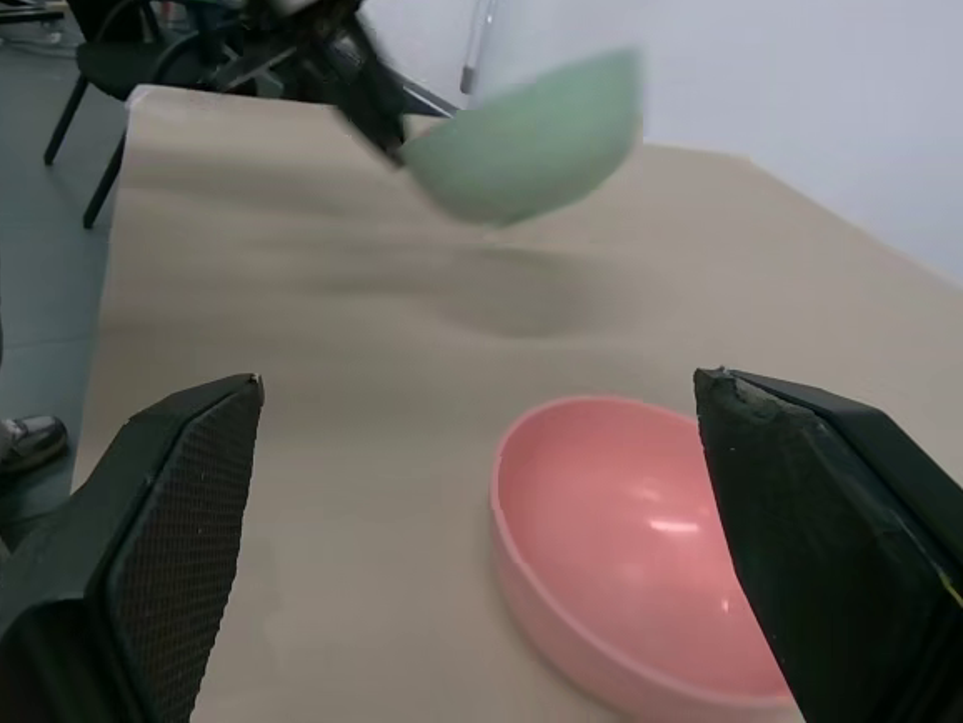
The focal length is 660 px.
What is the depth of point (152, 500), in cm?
6.5
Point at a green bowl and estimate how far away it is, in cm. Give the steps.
Position in the image: (517, 157)
Opposite edges: (429, 195), (640, 104)
Size in the image = √((640 − 429)² + (195 − 104)²) = 230 px
Real size ≈ 12.1 cm
Distance = focal length × real size ÷ size in the image = 660 × 12.1 ÷ 230 = 34.7 cm
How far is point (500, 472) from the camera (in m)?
0.25
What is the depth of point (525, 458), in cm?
27.2
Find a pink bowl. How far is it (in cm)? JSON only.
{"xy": [617, 577], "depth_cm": 26.7}
